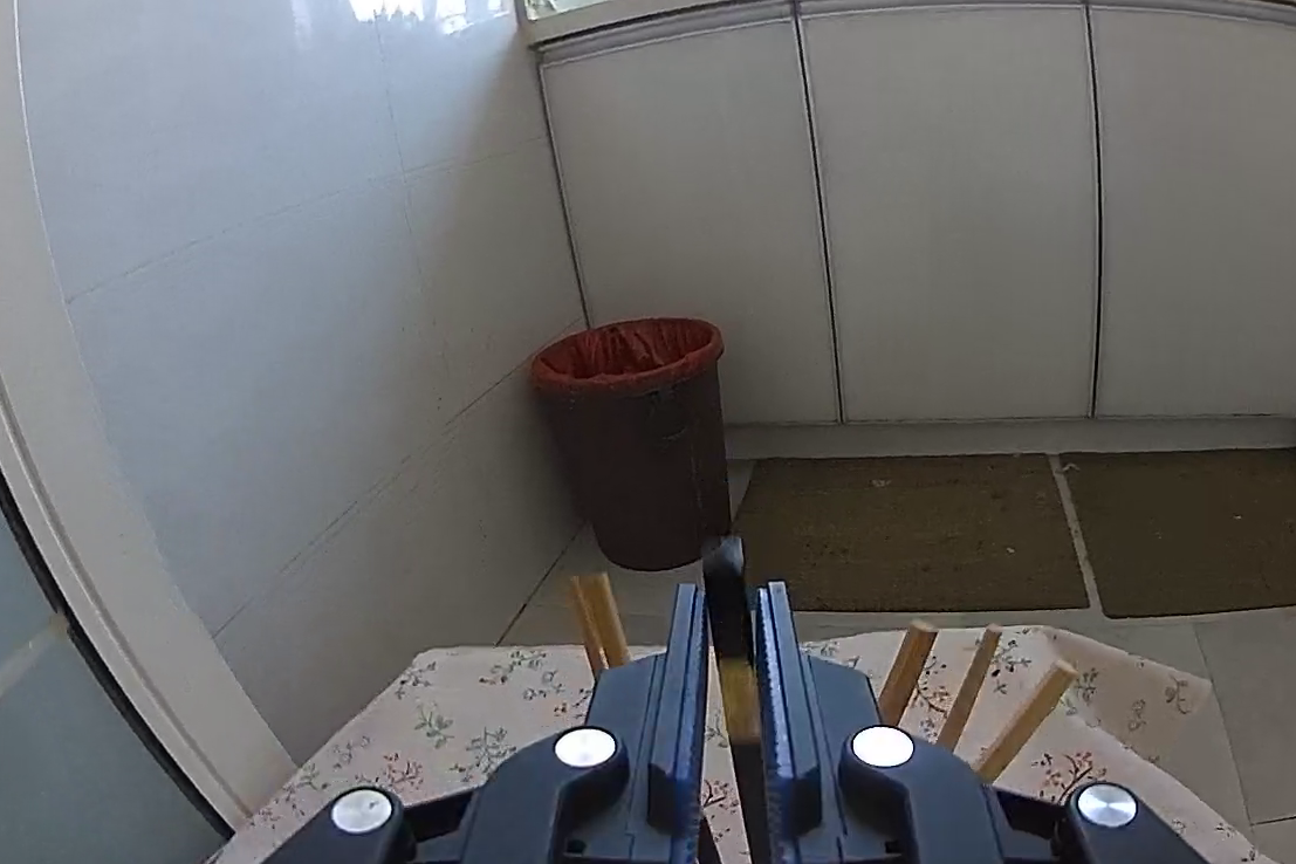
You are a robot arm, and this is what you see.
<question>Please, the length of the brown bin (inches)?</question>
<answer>It comes to about 14.4 inches.</answer>
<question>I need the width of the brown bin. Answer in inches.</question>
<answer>Probably around 8.7 inches.</answer>
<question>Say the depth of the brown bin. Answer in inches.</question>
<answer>Estimated at 33.9 inches.</answer>
